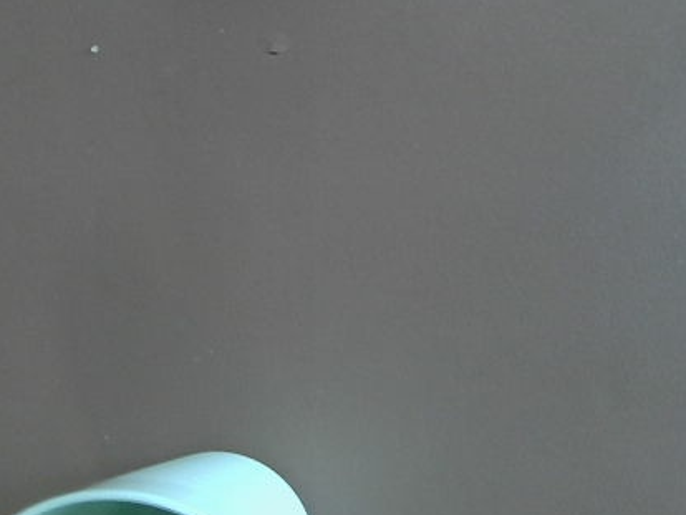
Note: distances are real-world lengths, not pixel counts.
The distance separating pixel <403, 206> and pixel <512, 144> is roughly 1.4 in.
The distance between the lens and pixel <265, 247> is 9.1 in.
In this image, the depth of pixel <103, 446> is roughly 9.2 in.
Pixel <403, 206> has a depth from the camera of 9.0 in.
Looking through the camera, pixel <512, 144> is about 8.9 in away.
From pixel <652, 163> to pixel <101, 393> it is 7.0 in.
Looking through the camera, pixel <575, 356> is about 8.8 in away.
The distance from the camera to pixel <652, 163> is 8.8 in.
